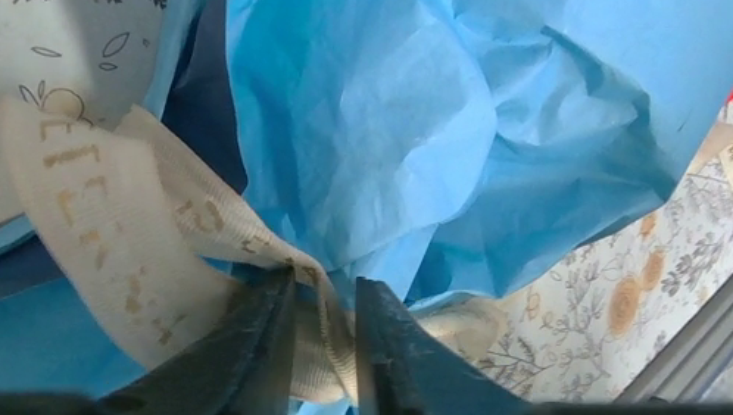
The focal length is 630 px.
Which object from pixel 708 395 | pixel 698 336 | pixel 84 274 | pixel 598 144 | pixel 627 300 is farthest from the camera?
pixel 708 395

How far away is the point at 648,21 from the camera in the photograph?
0.539 ft

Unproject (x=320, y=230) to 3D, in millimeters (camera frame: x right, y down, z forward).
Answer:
(-11, 5, 144)

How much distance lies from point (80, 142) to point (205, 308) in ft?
0.126

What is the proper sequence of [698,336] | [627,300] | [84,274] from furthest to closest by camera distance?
1. [698,336]
2. [627,300]
3. [84,274]

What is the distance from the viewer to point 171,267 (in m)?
0.115

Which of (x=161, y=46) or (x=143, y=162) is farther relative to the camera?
(x=161, y=46)

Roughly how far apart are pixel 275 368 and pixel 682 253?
431 millimetres

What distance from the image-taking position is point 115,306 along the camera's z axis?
111 millimetres

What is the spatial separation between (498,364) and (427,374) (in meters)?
0.242

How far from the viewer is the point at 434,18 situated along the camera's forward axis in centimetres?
14.1

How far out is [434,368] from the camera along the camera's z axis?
0.089 meters

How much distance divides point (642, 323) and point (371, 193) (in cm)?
35.1

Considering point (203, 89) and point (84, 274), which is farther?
point (203, 89)

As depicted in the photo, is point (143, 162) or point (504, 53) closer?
point (143, 162)

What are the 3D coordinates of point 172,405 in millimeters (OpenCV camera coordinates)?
(-23, 23, 74)

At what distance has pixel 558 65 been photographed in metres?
0.159

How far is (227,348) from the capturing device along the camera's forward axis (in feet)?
0.314

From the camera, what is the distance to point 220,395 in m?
0.078

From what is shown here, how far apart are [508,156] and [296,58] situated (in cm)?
6.5

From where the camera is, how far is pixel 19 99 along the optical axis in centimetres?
15.1

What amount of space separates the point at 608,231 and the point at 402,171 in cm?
9.0

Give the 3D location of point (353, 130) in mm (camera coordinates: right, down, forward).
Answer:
(-3, -17, 141)
